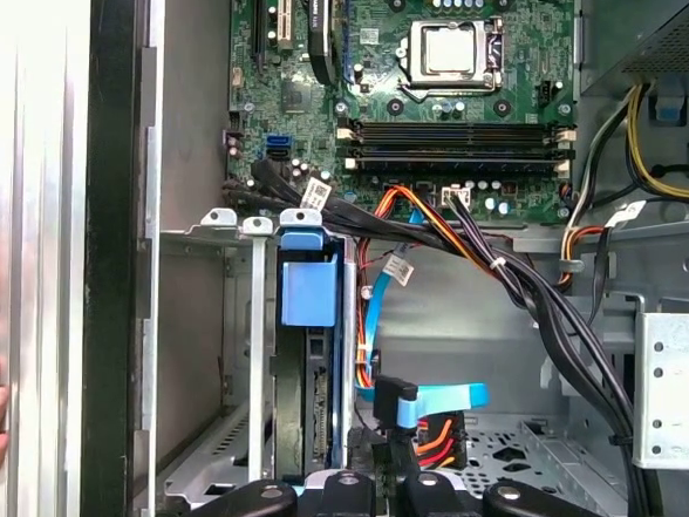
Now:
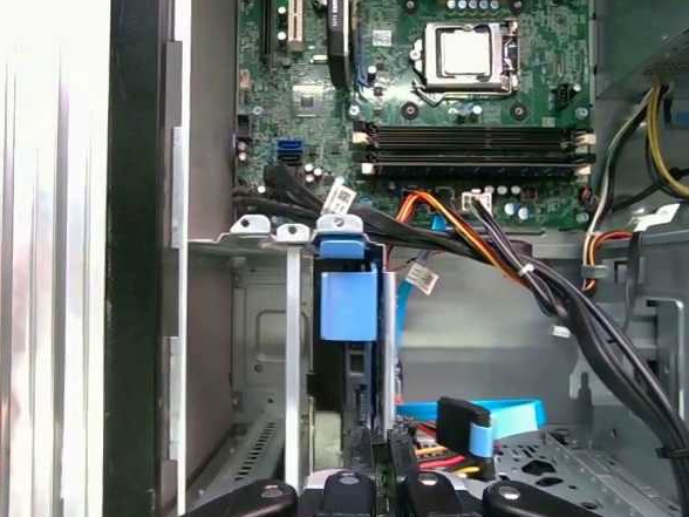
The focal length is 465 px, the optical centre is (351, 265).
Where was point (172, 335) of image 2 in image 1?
[145, 318]
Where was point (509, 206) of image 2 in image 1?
[489, 201]
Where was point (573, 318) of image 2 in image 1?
[539, 310]
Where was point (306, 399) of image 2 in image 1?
[269, 379]
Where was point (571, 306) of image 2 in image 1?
[538, 299]
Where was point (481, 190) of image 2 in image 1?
[460, 185]
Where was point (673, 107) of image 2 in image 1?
[658, 104]
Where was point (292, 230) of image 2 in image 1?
[257, 222]
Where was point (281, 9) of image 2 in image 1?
[272, 9]
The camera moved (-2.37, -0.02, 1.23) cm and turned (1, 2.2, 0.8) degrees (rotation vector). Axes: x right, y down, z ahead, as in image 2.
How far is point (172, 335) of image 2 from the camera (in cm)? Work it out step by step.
Match in image 1: (145, 318)
Lens distortion: small
With the camera's turn undone = (145, 318) rotated by (-1, -2.2, -0.8) degrees = (124, 330)
Parallax in x = 124 - 172 = -48 px
Pixels from centre = 124 - 351 = -227 px
Depth = (focal length × move right - pixels from centre × move ahead) / parallax = (465 × (-2.37) - (-227) × 1.23) / (-48) = (-1102.05 - (-279.21)) / (-48) = -822.84 / (-48) = 17.1 cm
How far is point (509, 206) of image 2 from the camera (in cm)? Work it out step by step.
Match in image 1: (489, 201)
Lens distortion: small
With the camera's turn undone = (489, 201) rotated by (-1, -2.2, -0.8) degrees = (469, 208)
Parallax in x = 469 - 509 = -40 px
Pixels from centre = 469 - 351 = 118 px
Depth = (focal length × move right - pixels from centre × move ahead) / parallax = (465 × (-2.37) - 118 × 1.23) / (-40) = (-1102.05 - 145.14) / (-40) = -1247.19 / (-40) = 31.2 cm
